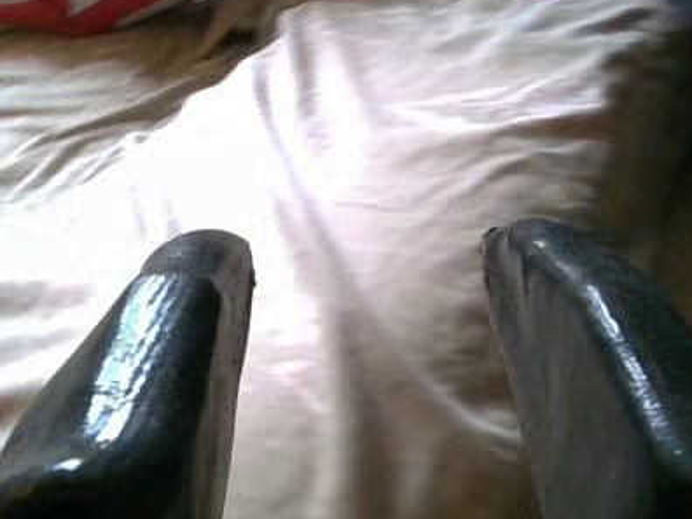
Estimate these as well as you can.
How much distance separates the camera from the pillow near <387, 200>? (Unit: cm) No need to be exact.
35
Find the depth of the spot at <593, 119>. (Unit: cm) No need to be exact.
39
How far is the spot at <519, 348> from where the picture was taken? (Unit: cm) No need to be exact.
9
I need to know which is nearer the camera, the spot at <131, 194> or the spot at <194, 79>.
spot at <131, 194>
distance from camera to the spot at <509, 152>? (Unit: cm) No need to be exact.
37
What is the distance between the camera and the spot at <172, 107>? (Unit: cm) No need to be exact.
70
need distance the spot at <194, 79> to the spot at <509, 152>
(Unit: cm) No need to be exact.
46
